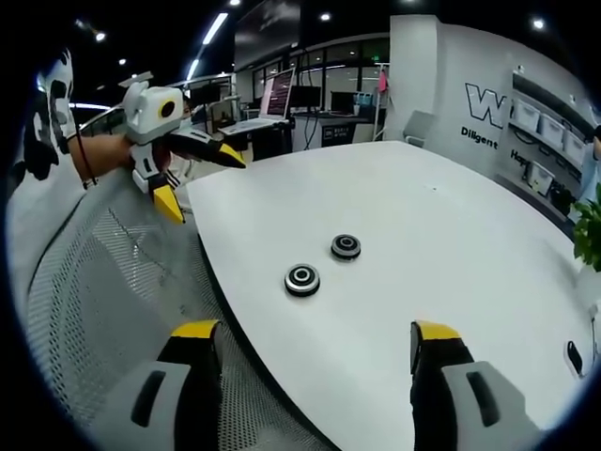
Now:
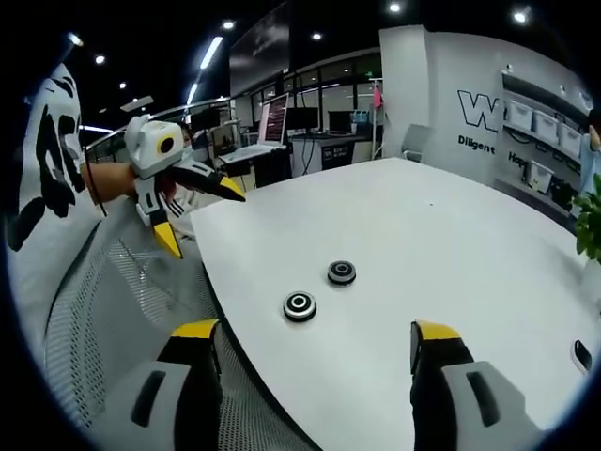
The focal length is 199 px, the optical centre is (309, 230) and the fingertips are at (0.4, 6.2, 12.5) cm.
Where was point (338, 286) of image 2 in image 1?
[342, 260]
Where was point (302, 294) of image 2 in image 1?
[306, 267]
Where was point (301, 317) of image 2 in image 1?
[303, 292]
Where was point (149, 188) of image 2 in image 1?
[147, 154]
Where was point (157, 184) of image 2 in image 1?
[154, 151]
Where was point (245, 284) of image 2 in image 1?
[244, 256]
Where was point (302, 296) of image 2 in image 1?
[306, 269]
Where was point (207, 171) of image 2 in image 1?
[206, 138]
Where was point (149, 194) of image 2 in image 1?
[147, 159]
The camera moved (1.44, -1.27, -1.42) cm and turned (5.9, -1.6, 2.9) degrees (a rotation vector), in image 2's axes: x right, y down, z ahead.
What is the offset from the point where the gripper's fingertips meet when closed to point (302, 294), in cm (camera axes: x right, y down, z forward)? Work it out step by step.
Same point in image 1: (306, 267)
Lens distortion: small
Without the rotation = (306, 267) rotated by (-5.9, 1.6, -2.9) degrees = (314, 289)
Shift in x = 314 - 302 = 12 px
Pixels from centre = 314 - 309 = 5 px
Depth = (focal length * move right - pixels from centre * move ahead) / shift = (199 * 1.44 - 5 * (-1.42)) / 12 = (286.56 - (-7.1)) / 12 = 293.66 / 12 = 24.5 cm
Right of the camera: about -0.9 cm
Down from the camera: about 8.1 cm
From the fingertips = (right, down, depth) - fingertips = (-0.9, 8.1, 24.5) - (0.4, 6.2, 12.5) = (-1.3, 1.9, 12.0) cm
Between the fingers? no
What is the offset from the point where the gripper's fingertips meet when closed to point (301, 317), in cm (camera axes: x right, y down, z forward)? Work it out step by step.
Same point in image 1: (303, 292)
Lens distortion: too large to triangulate
Estimated depth: about 22.8 cm
Right of the camera: about -1.1 cm
Down from the camera: about 10.7 cm
From the fingertips = (right, down, depth) - fingertips = (-1.1, 10.7, 22.8) - (0.4, 6.2, 12.5) = (-1.5, 4.5, 10.3) cm
Between the fingers? no
